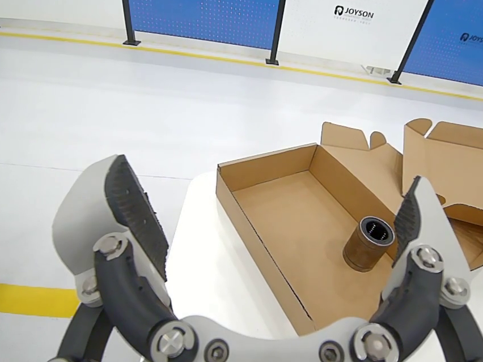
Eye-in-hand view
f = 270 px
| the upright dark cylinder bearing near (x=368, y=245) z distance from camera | 36.5 cm |
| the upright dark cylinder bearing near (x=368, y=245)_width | 4.9 cm |
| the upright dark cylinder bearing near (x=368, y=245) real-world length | 8.4 cm |
